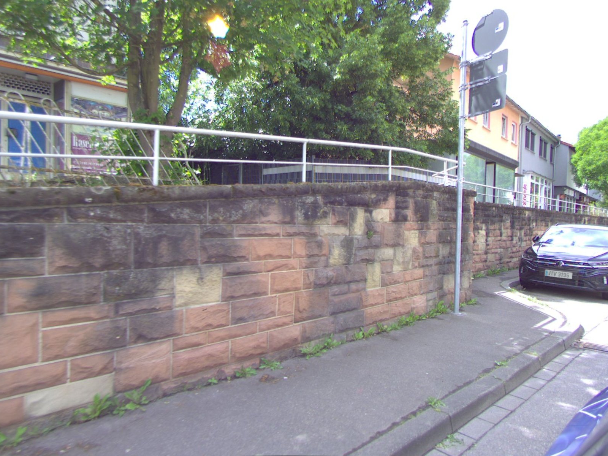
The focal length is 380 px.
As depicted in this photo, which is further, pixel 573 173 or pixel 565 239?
pixel 573 173

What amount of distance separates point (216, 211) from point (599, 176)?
1173 inches

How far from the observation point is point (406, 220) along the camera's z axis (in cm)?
501

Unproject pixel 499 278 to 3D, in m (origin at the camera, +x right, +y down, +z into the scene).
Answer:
(4.73, 1.17, 9.36)

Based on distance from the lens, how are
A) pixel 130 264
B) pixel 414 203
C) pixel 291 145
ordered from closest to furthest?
pixel 130 264 < pixel 414 203 < pixel 291 145

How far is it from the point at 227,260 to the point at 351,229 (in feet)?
5.31

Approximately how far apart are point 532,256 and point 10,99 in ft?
32.8

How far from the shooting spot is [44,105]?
4265mm

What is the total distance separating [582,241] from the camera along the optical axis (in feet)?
29.2

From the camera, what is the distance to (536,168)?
86.1ft

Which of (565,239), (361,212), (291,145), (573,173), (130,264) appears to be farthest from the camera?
(573,173)

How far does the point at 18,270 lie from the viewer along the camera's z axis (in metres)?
2.13

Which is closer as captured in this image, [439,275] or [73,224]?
[73,224]

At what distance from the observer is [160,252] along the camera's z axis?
8.84ft

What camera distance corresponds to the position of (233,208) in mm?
3148

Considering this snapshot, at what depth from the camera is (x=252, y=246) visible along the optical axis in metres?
3.30

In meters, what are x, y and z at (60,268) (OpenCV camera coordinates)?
(-1.51, 0.24, 2.28)

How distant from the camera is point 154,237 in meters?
2.65

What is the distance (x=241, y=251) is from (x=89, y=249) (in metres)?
1.18

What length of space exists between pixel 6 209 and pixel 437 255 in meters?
5.08

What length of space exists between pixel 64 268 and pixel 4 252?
0.32 m

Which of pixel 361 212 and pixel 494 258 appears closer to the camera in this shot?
pixel 361 212

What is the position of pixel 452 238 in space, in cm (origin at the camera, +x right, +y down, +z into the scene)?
(225, 15, 585)
